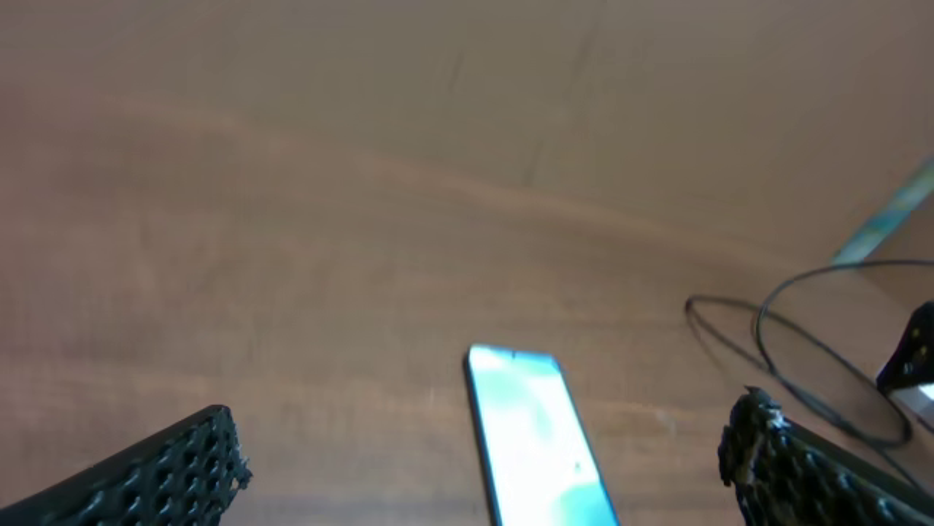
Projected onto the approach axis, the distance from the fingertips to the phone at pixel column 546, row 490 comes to 12 centimeters.
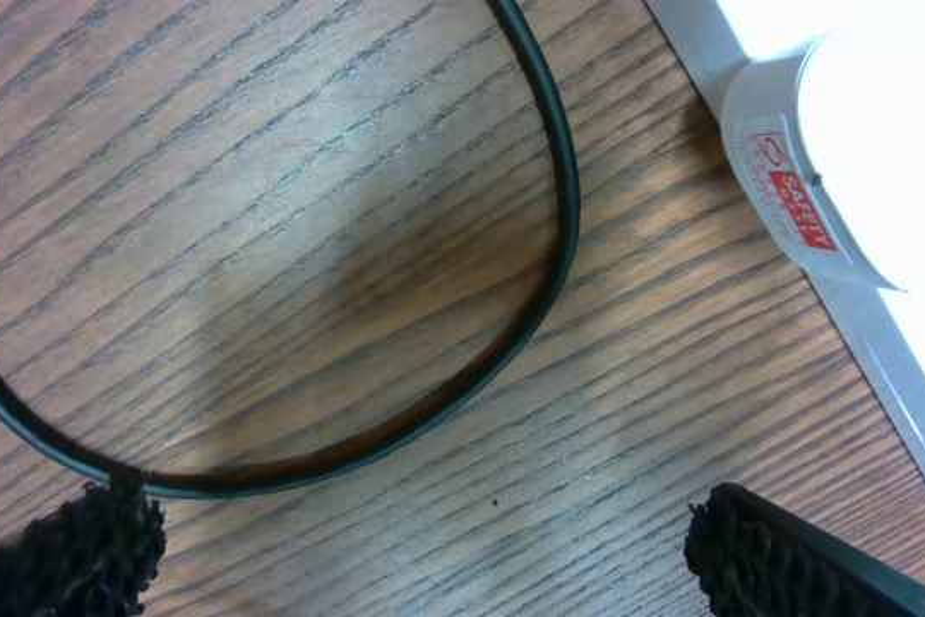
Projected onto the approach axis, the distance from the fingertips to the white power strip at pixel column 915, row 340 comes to 4 centimeters.
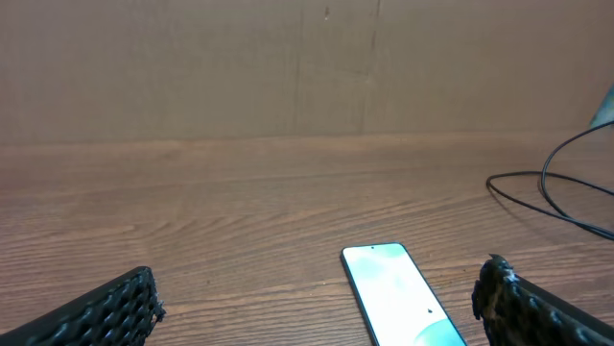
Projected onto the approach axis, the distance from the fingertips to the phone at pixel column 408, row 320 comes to 12 centimeters.
